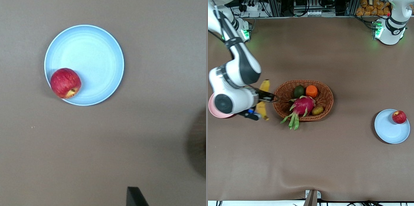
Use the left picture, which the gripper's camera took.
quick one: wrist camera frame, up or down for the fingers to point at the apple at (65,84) up
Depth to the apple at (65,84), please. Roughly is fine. 54cm
